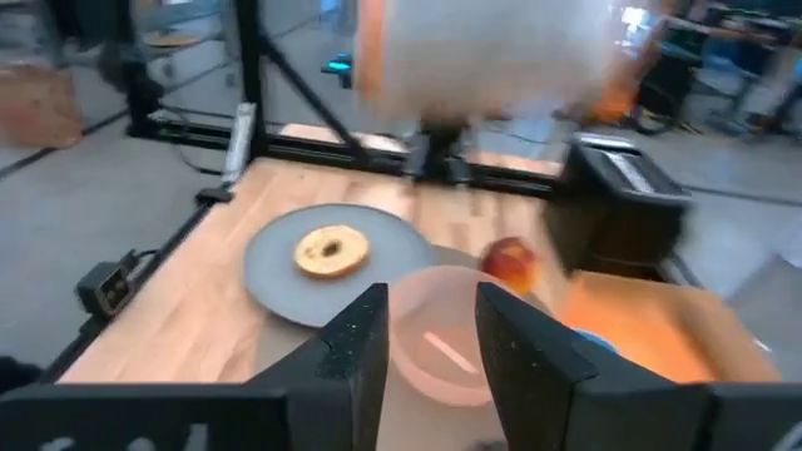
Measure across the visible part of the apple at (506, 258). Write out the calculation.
Real span ≈ 7.3 cm
Edges: (489, 246), (537, 279)
Apparent span = √((537 - 489)² + (279 - 246)²) = 58 px
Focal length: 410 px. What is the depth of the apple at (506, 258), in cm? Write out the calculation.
Distance from the camera = focal length × real span / apparent span = 410 × 7.3 / 58 = 51.6 cm
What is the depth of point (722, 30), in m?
3.777
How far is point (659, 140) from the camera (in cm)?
370.5
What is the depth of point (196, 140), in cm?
82.1
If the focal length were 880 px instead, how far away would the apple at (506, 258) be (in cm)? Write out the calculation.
Distance from the camera = focal length × real span / apparent span = 880 × 7.3 / 58 = 110.8 cm
